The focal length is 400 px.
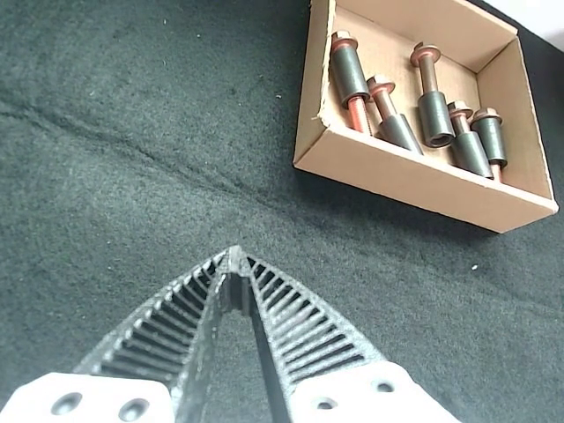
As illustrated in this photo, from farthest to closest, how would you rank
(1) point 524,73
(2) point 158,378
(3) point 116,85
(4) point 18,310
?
(1) point 524,73 → (3) point 116,85 → (4) point 18,310 → (2) point 158,378

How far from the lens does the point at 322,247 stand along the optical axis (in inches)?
7.76

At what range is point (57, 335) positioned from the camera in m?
0.14

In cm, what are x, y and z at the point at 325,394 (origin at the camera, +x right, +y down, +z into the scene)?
(0.9, 3.4, 7.3)

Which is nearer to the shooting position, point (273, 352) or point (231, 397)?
point (273, 352)

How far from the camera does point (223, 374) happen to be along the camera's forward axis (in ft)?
0.52

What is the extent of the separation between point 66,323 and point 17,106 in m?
0.09

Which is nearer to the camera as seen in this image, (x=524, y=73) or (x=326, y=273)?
(x=326, y=273)

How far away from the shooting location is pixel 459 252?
23.3 cm

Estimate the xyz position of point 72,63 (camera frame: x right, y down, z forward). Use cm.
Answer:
(-8.9, -6.3, 17.8)

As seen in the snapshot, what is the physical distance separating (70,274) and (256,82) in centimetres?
13.3

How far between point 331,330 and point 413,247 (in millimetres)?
145

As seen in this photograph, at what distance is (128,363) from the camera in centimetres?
8.2

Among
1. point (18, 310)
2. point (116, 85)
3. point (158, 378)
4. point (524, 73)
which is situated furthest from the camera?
point (524, 73)

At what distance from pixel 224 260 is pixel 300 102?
12.9cm

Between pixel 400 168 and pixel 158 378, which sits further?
pixel 400 168

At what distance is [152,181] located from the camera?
173mm

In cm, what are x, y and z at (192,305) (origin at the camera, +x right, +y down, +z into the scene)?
(-2.0, 2.5, 9.9)

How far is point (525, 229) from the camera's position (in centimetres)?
26.4

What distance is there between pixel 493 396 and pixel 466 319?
0.128 feet

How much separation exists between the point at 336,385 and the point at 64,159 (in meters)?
0.14

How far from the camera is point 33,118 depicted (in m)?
0.16

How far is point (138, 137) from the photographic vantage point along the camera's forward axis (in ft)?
0.58
